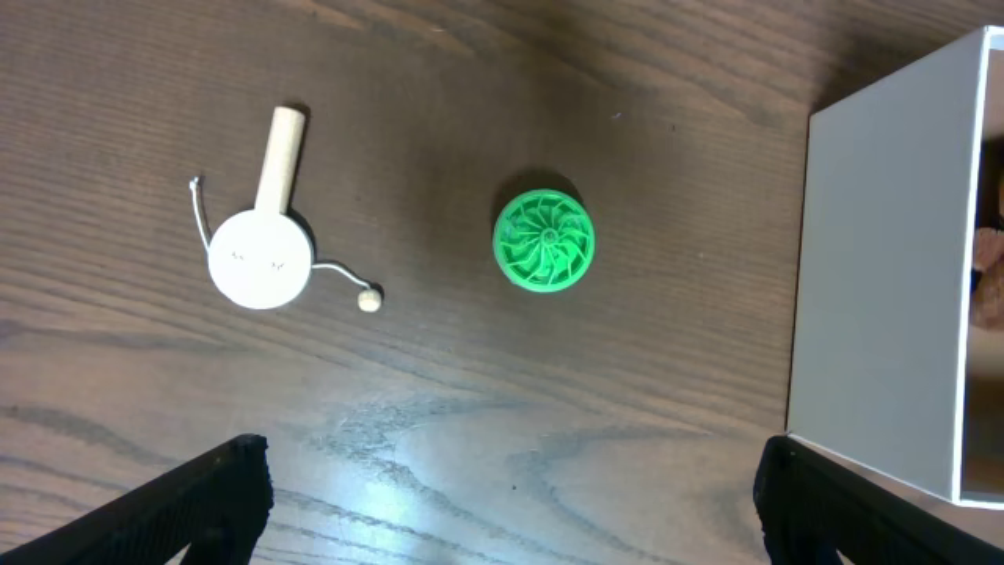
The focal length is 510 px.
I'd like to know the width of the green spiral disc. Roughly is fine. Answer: 51 mm.
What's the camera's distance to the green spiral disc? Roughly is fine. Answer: 252 mm.
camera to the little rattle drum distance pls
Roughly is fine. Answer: 257 mm.
